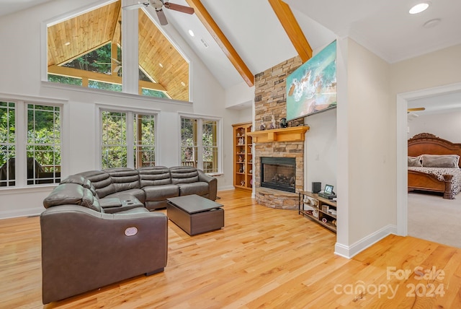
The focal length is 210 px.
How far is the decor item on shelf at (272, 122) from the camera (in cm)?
533.2
